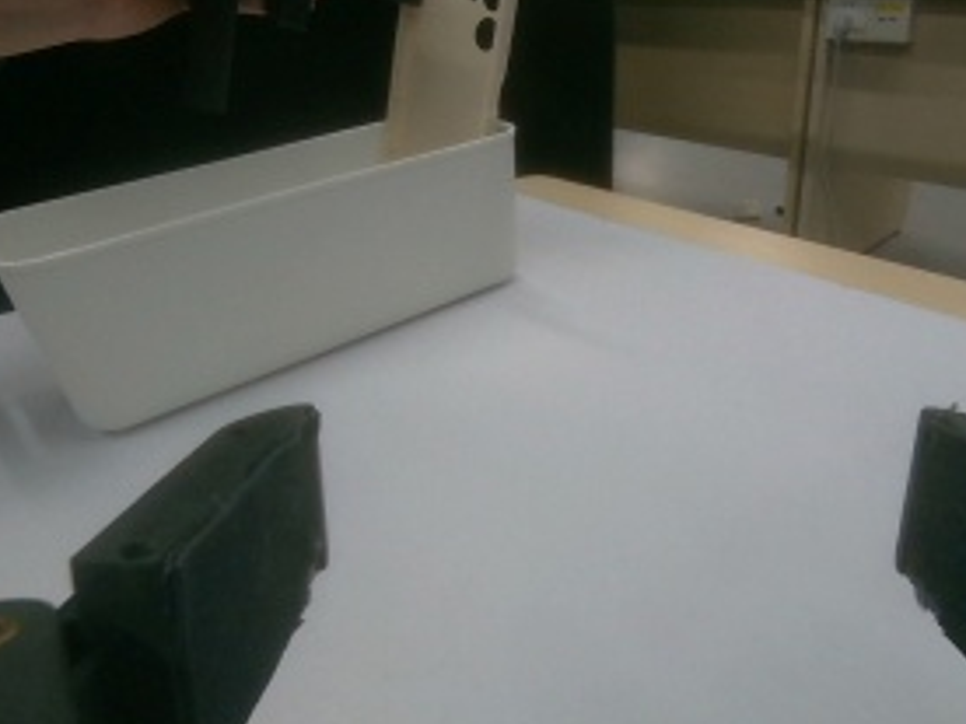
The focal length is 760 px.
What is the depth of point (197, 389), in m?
0.382
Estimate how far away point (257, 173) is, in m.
0.448
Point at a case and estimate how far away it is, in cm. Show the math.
Location: (449, 64)
Edge pixels: (392, 61), (500, 73)
Span in pixels = √((500 - 392)² + (73 - 61)²) = 109 px
Real span ≈ 6.7 cm
Distance from the camera = focal length × real span / span in pixels = 760 × 6.7 / 109 = 46.7 cm
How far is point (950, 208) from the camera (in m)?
2.278
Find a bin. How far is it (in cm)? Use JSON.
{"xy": [274, 253], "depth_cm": 37.8}
